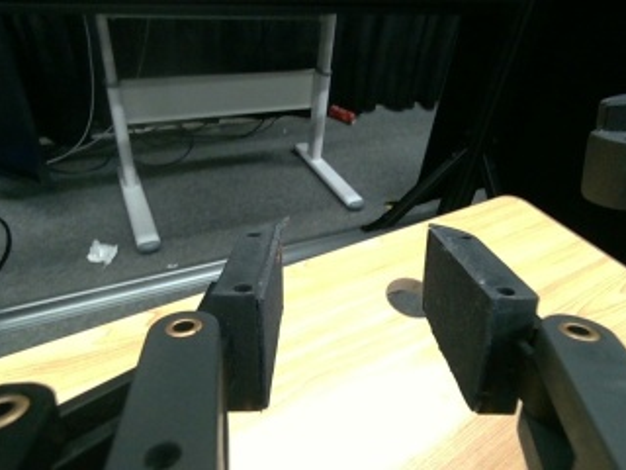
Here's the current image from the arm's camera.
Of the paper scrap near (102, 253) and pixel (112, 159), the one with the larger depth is pixel (112, 159).
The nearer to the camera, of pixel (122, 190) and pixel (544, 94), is pixel (544, 94).
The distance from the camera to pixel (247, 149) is 6.1 ft.
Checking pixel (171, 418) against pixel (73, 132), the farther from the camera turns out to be pixel (73, 132).
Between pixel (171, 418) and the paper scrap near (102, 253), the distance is 4.4 ft.
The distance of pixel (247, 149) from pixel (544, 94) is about 3.8 ft.
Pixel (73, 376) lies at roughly 1.0 ft from the camera.
